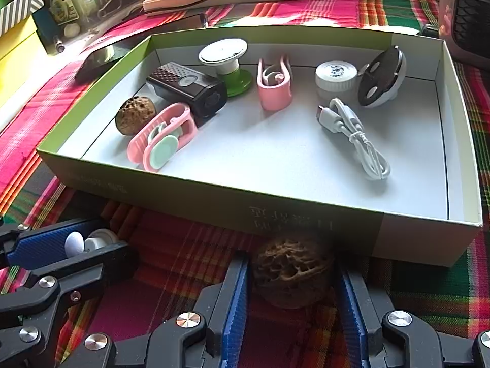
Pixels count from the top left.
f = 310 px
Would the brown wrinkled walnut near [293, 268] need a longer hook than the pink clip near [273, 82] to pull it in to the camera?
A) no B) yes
A
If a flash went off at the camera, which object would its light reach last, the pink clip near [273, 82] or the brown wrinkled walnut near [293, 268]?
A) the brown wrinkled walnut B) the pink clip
B
